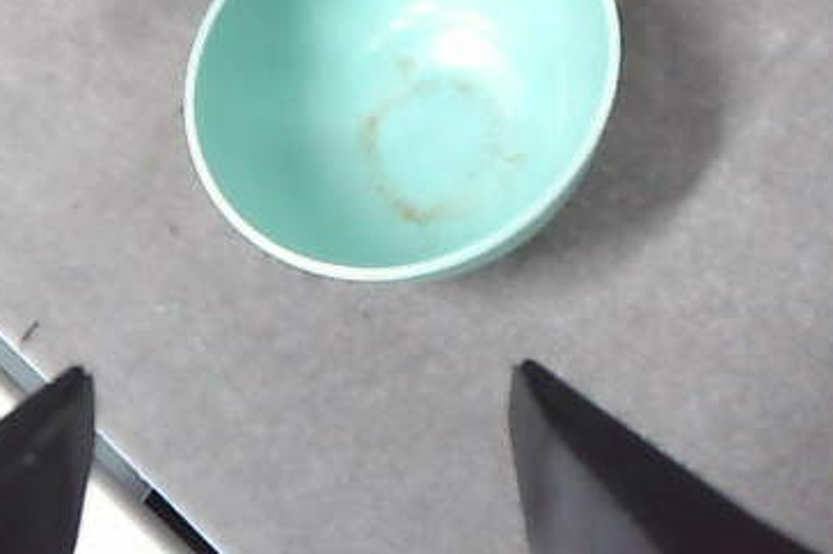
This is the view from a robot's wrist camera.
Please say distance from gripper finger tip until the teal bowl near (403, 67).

around 22.1 centimetres

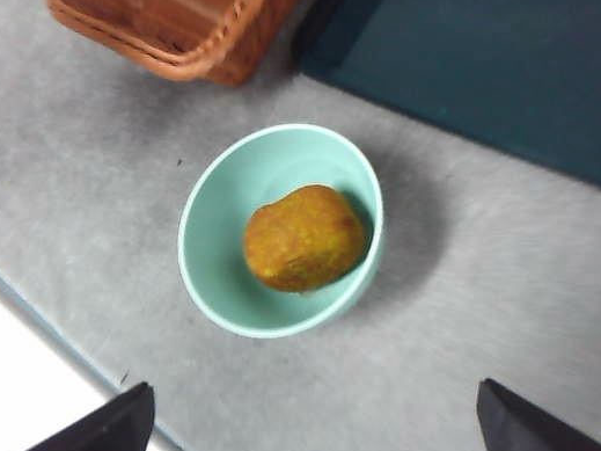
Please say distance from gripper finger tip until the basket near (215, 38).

around 27.2 centimetres

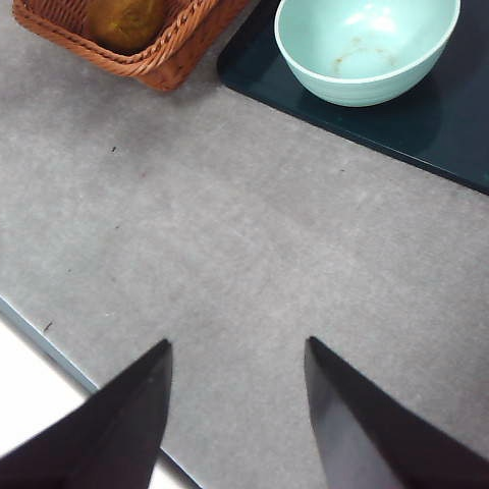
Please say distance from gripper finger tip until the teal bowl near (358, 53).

around 31.7 centimetres

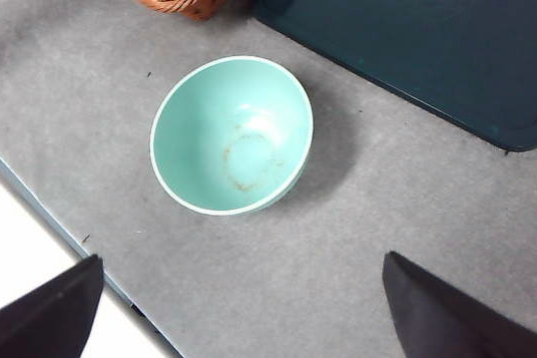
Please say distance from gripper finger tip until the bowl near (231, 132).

around 25.2 centimetres

